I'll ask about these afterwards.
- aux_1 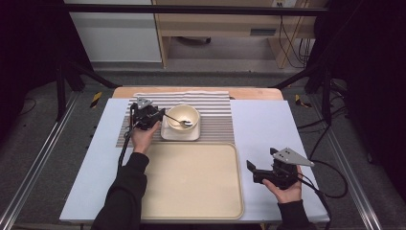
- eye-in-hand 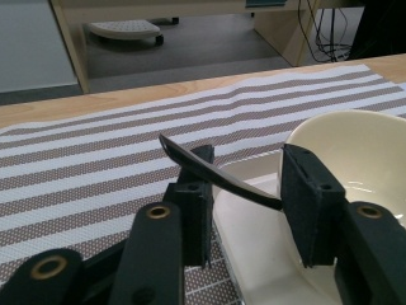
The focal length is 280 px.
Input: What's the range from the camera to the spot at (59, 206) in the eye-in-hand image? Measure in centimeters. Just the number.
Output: 19.3
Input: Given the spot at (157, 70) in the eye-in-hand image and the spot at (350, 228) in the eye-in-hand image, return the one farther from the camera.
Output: spot at (157, 70) in the eye-in-hand image
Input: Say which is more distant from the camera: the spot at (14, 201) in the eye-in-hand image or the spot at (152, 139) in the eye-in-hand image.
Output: spot at (152, 139) in the eye-in-hand image
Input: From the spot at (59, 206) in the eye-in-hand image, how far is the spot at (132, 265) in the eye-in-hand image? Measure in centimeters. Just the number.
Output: 16.3
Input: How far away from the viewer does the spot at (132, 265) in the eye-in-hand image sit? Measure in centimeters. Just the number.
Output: 5.5
